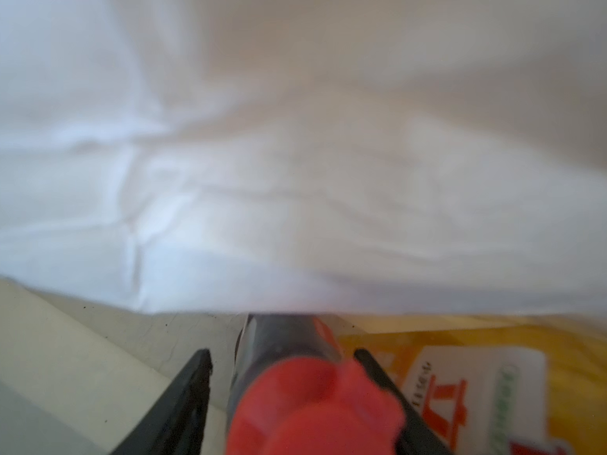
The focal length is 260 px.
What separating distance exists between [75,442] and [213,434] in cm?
8.1

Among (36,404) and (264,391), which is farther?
(36,404)

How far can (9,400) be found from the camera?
0.130 metres

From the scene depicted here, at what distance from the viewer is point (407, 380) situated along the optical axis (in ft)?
0.440

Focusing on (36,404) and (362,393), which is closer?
(362,393)

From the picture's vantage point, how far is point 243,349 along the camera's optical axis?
0.251 ft

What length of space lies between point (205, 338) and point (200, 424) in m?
0.136

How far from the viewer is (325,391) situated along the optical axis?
49 millimetres

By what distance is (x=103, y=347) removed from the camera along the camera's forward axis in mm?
185

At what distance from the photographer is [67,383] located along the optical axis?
152mm

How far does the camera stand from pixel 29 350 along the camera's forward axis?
150 mm

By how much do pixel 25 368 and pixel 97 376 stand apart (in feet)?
0.127

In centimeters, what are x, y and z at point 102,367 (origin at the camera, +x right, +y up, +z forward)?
(-14.0, -9.1, 17.4)

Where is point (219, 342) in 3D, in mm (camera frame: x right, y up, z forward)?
(-70, -87, 211)

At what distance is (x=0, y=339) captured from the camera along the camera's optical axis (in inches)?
5.64

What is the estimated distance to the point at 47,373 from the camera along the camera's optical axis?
14.9cm

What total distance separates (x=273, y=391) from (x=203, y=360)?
0.142 ft

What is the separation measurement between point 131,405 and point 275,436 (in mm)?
178

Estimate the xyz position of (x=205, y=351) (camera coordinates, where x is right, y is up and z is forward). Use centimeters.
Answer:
(-3.5, -4.0, 9.0)

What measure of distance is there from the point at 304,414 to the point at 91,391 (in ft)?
0.618
